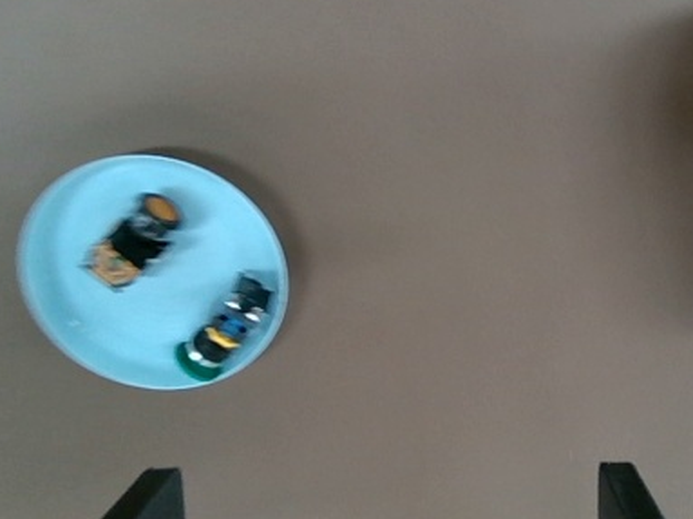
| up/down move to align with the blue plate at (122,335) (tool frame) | Down by 7 cm |
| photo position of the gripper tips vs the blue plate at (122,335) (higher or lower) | Lower |
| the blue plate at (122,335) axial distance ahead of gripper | 37 cm |
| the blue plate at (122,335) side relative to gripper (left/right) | Left |
